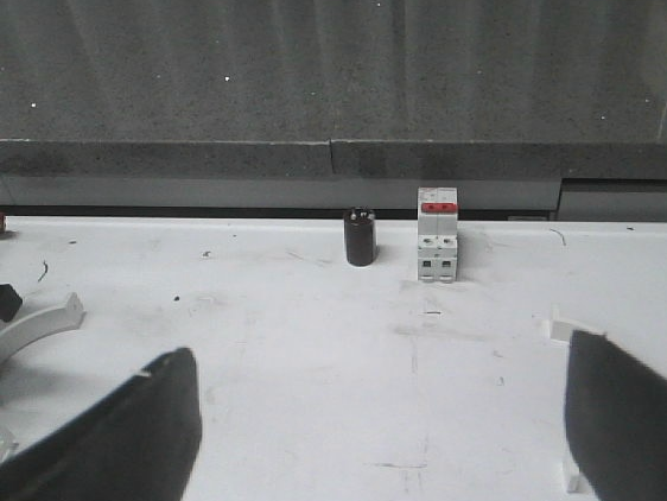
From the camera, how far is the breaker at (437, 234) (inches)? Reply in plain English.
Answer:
Measured from the camera, the breaker at (437, 234) is 20.9 in away.
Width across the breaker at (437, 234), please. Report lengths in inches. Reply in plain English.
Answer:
For the breaker at (437, 234), the width is 1.4 in.
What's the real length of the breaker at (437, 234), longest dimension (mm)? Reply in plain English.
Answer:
The longest side of the breaker at (437, 234) is approximately 86 mm.
